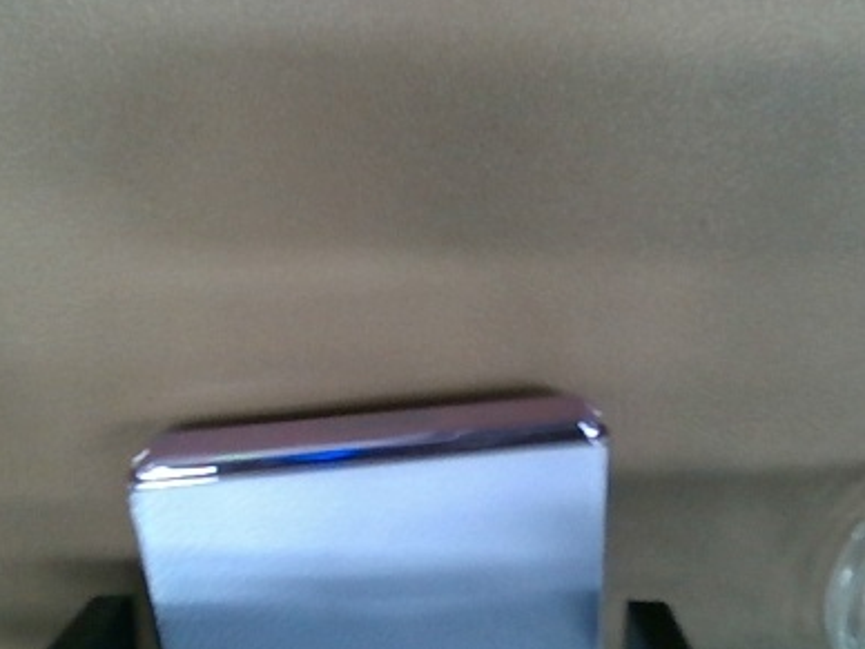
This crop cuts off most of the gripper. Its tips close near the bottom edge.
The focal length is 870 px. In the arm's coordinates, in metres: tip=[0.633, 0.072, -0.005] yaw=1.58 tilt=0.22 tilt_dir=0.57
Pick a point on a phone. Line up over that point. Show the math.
Phone: pixel (375, 580)
Where the gripper would land: (390, 625)
Error right in the picture: about -0.003 m
Error up in the picture: about 0.020 m
Picture right, in the arm's axes = (cos(yaw), sin(yaw)) = (cos(1.58), sin(1.58)) = (-0.009, 1.000)
Picture up, in the arm's axes = (-sin(yaw), cos(yaw)) = (-1.000, -0.009)
Move = error right * picture right + error up * picture up = -0.003 * (-0.009, 1.000) + 0.020 * (-1.000, -0.009) = (-0.020, -0.003) m
Goal = tip + move = (0.633, 0.072) + (-0.020, -0.003) = (0.613, 0.069) m
Length of the move = sqrt((-0.020)^2 + (-0.003)^2) = 0.02022 m
Lined up before the move (within 0.02 m)? 0.02022 >= 0.02, so no
